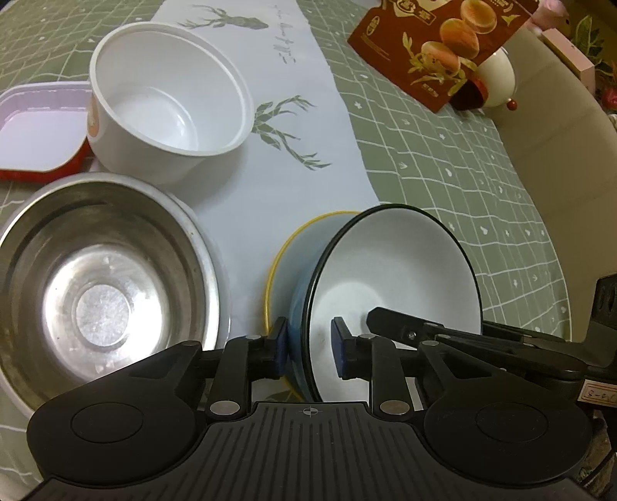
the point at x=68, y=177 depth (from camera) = 14 centimeters.
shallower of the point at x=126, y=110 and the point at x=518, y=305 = The point at x=126, y=110.
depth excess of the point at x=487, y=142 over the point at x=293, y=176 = 28 centimeters.
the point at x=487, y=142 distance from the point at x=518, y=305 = 41 centimeters.
